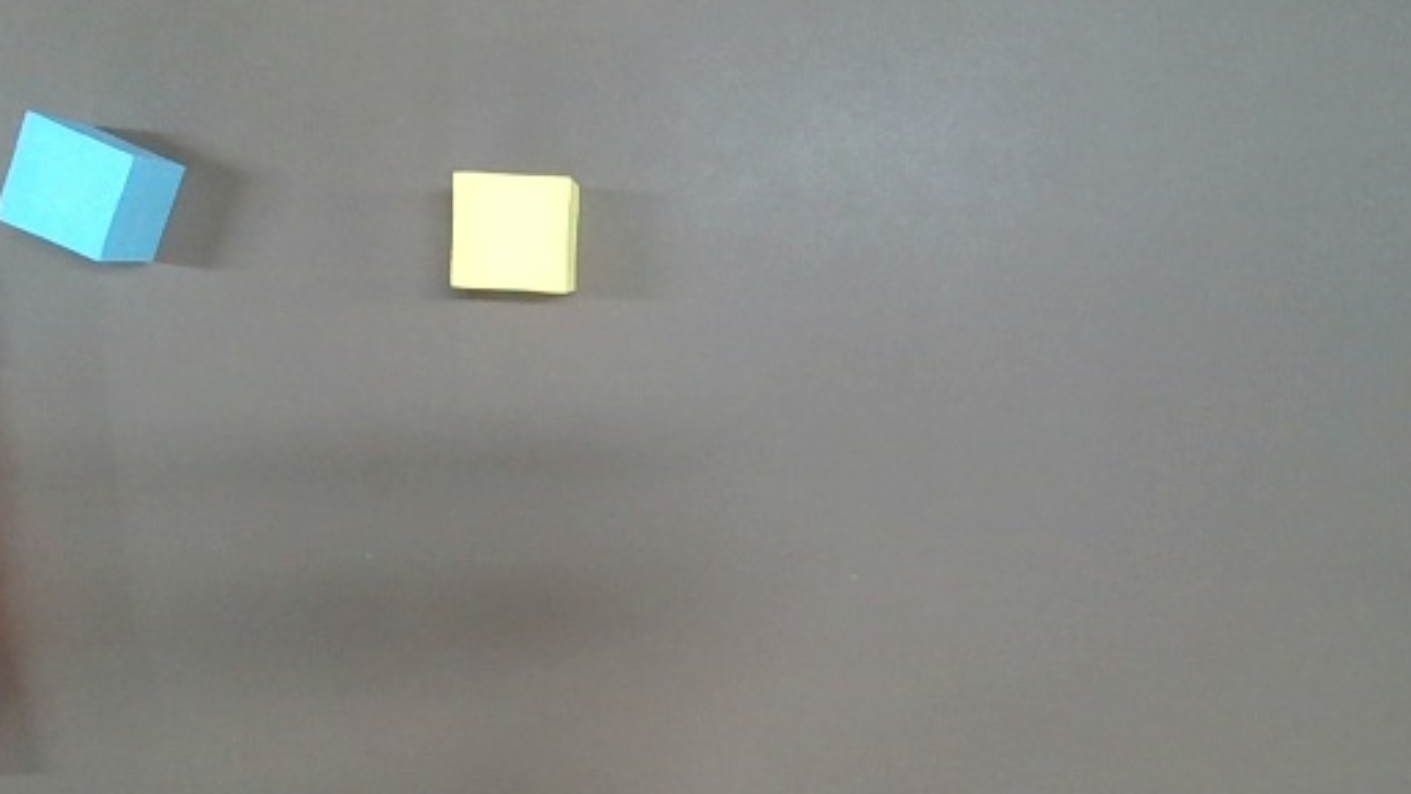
### 0.03 metres wide hole, the yellow block near (511,218) pass or not
Return a boolean.
false

